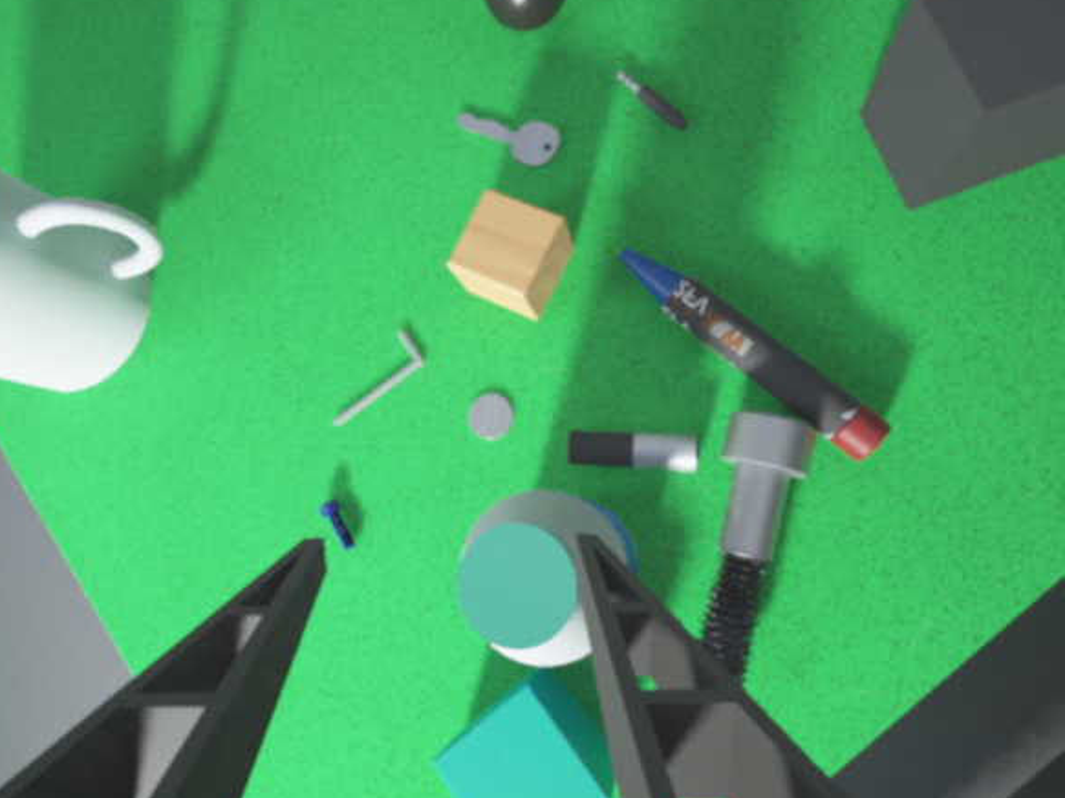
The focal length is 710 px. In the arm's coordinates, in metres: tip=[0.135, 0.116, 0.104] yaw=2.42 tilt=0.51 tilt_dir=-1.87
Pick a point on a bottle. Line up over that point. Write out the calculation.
Bottle: at (533, 573)
Spot straight below the gripper: (487, 547)
Gap right in the image ≈ 0.011 m
Gap up in the image ≈ -0.006 m
Image right, in the arm's axes = (cos(yaw), sin(yaw)) = (cos(2.42), sin(2.42)) = (-0.751, 0.661)
Image up, in the arm's axes = (-sin(yaw), cos(yaw)) = (-0.661, -0.751)
Move = gap right × image right + gap up × image up = 0.011 × (-0.751, 0.661) + (-0.006) × (-0.661, -0.751) = (-0.004, 0.012) m
Goal = tip + move = (0.135, 0.116) + (-0.004, 0.012) = (0.131, 0.128) m
Distance to move = √((-0.004)² + 0.012²) = 0.013 m
Lined up already (within 0.02 m)? 0.013 < 0.02, so yes
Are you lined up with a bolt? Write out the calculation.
Bolt: at (751, 526)
Spot straight below the gripper: (487, 547)
Gap right in the image ≈ 0.073 m
Gap up in the image ≈ 0.005 m
Image right, in the arm's axes = (cos(yaw), sin(yaw)) = (cos(2.42), sin(2.42)) = (-0.751, 0.661)
Image up, in the arm's axes = (-sin(yaw), cos(yaw)) = (-0.661, -0.751)
Move = gap right × image right + gap up × image up = 0.073 × (-0.751, 0.661) + 0.005 × (-0.661, -0.751) = (-0.058, 0.044) m
Goal = tip + move = (0.135, 0.116) + (-0.058, 0.044) = (0.077, 0.160) m
Distance to move = √((-0.058)² + 0.044²) = 0.073 m
Lined up (within 0.02 m)? 0.073 ≥ 0.02, so no
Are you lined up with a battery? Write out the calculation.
Battery: at (632, 451)
Spot straight below the gripper: (487, 547)
Gap right in the image ≈ 0.032 m
Gap up in the image ≈ 0.033 m
Image right, in the arm's axes = (cos(yaw), sin(yaw)) = (cos(2.42), sin(2.42)) = (-0.751, 0.661)
Image up, in the arm's axes = (-sin(yaw), cos(yaw)) = (-0.661, -0.751)
Move = gap right × image right + gap up × image up = 0.032 × (-0.751, 0.661) + 0.033 × (-0.661, -0.751) = (-0.046, -0.004) m
Goal = tip + move = (0.135, 0.116) + (-0.046, -0.004) = (0.089, 0.112) m
Distance to move = √((-0.046)² + (-0.004)²) = 0.046 m
Lined up (within 0.02 m)? 0.046 ≥ 0.02, so no
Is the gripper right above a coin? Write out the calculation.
Coin: at (491, 416)
Spot straight below the gripper: (487, 547)
Gap right in the image ≈ -0.027 m
Gap up in the image ≈ 0.052 m
Image right, in the arm's axes = (cos(yaw), sin(yaw)) = (cos(2.42), sin(2.42)) = (-0.751, 0.661)
Image up, in the arm's axes = (-sin(yaw), cos(yaw)) = (-0.661, -0.751)
Move = gap right × image right + gap up × image up = -0.027 × (-0.751, 0.661) + 0.052 × (-0.661, -0.751) = (-0.014, -0.057) m
Goal = tip + move = (0.135, 0.116) + (-0.014, -0.057) = (0.121, 0.059) m
Distance to move = √((-0.014)² + (-0.057)²) = 0.059 m
Lined up (within 0.02 m)? 0.059 ≥ 0.02, so no
